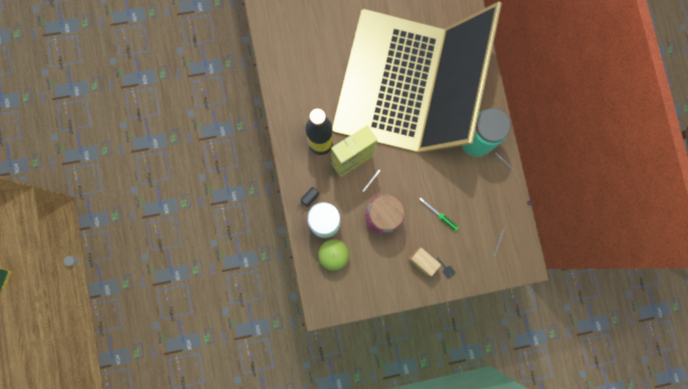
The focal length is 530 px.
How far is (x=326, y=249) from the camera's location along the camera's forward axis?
122.3 centimetres

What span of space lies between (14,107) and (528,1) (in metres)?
1.93

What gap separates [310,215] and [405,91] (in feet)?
1.33

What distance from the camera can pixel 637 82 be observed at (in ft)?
3.63

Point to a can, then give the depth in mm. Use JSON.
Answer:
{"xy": [324, 219], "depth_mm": 1185}

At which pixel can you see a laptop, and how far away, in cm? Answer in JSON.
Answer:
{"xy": [416, 80], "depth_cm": 133.4}

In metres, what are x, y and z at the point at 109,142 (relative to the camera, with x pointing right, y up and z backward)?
(-0.915, 0.203, -2.142)

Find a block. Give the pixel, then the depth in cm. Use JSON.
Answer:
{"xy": [424, 262], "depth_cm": 123.1}

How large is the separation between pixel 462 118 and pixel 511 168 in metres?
0.23

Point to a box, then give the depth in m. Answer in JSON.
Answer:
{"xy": [353, 151], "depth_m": 1.136}

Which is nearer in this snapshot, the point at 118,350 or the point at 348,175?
the point at 348,175

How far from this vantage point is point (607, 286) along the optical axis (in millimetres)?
2087

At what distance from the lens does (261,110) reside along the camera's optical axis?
2.17m

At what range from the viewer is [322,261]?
1228 mm

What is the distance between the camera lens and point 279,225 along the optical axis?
2.10 m

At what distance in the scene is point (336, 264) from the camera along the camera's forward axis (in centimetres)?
122.0

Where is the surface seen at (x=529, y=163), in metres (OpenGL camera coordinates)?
(0.622, 0.105, -1.760)

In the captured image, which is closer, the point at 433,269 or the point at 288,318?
the point at 433,269

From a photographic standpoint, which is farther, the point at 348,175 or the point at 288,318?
the point at 288,318

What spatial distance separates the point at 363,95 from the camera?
4.356ft

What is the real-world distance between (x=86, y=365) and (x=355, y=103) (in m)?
1.48
